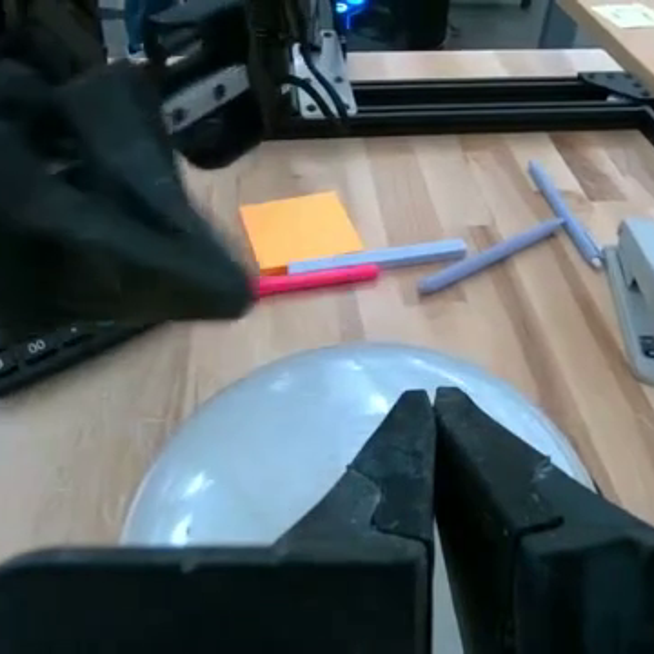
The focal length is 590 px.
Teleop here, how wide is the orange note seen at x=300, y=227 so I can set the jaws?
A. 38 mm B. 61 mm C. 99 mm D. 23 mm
B
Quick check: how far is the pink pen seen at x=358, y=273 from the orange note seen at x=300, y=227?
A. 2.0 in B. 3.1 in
A
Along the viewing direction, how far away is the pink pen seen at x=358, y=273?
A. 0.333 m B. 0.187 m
A
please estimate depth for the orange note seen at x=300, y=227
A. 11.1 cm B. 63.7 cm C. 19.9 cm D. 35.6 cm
D
